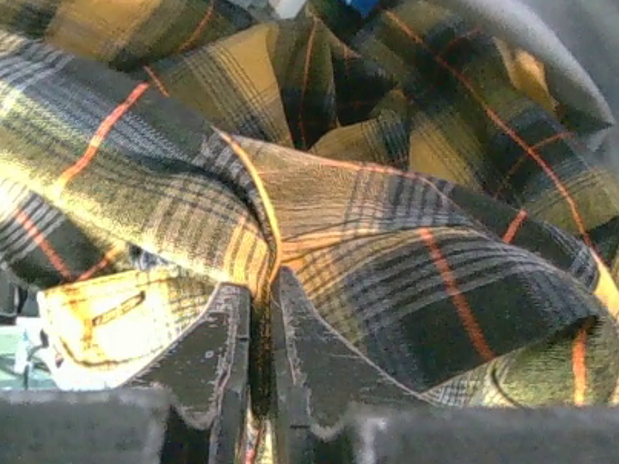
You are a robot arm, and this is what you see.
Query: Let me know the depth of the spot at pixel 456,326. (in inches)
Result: 5.9
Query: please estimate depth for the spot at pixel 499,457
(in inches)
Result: 1.3
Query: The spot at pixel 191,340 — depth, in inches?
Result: 3.8
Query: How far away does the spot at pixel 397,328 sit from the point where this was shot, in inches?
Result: 5.9
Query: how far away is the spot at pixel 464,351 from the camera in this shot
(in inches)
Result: 5.9
